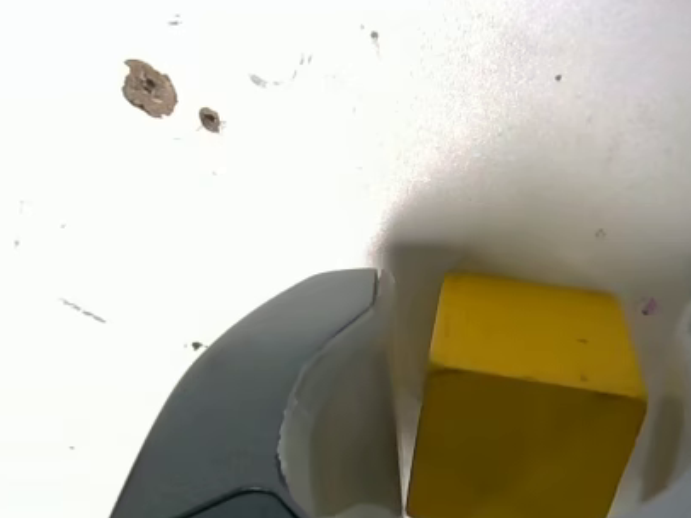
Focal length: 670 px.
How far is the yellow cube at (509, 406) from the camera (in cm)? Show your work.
True size ~ 3.8 cm
Opposite edges: (423, 394), (640, 426)
Size in the image = sqrt((640 - 423)**2 + (426 - 394)**2) = 219 px
Depth = focal length * true size / size in the image = 670 * 3.8 / 219 = 11.6 cm
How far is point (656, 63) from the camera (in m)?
0.12
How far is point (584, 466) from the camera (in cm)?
12.1
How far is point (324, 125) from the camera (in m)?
0.14
